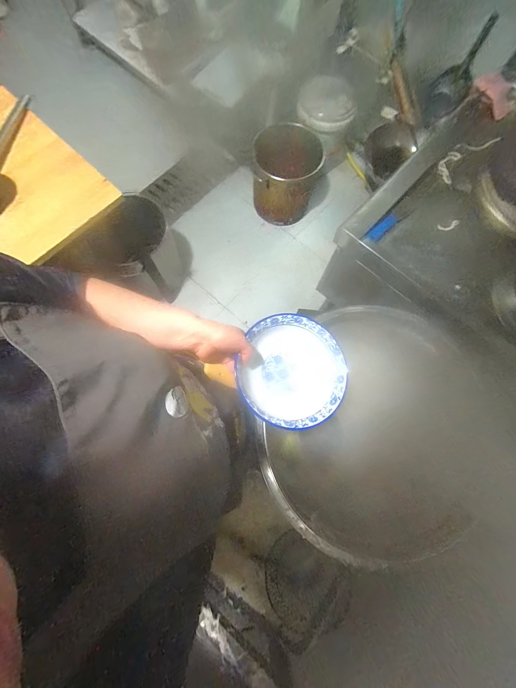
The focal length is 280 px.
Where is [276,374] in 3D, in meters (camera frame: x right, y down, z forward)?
(0.037, 0.060, 0.546)

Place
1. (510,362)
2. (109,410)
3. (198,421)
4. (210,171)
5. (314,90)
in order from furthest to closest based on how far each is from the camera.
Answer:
(210,171)
(314,90)
(510,362)
(198,421)
(109,410)

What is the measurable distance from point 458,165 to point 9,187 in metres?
1.346

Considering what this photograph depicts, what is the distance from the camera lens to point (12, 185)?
0.793 metres

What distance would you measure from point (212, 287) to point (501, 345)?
1.359 metres

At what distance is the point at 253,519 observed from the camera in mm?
666

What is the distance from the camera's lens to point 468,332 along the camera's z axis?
76.1 centimetres

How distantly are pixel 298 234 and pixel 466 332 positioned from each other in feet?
3.666

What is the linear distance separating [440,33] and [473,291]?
54.05 inches

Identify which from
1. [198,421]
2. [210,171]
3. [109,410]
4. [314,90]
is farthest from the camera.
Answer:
[210,171]

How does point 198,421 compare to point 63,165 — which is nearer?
point 198,421

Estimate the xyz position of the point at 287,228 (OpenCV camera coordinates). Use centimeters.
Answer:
(17.8, -69.0, 164.0)

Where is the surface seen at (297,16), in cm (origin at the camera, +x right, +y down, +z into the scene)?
(16.7, -138.4, 116.7)

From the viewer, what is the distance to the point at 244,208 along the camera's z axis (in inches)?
64.61

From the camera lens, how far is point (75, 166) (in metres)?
0.837

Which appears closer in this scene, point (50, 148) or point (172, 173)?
point (50, 148)

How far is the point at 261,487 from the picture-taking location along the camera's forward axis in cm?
71.4

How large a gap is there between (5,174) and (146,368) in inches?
37.79

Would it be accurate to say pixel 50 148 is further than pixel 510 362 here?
Yes

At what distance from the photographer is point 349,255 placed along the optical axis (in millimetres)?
840

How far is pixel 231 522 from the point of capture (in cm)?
68.4

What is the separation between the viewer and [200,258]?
1669mm

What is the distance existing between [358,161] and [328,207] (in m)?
0.328
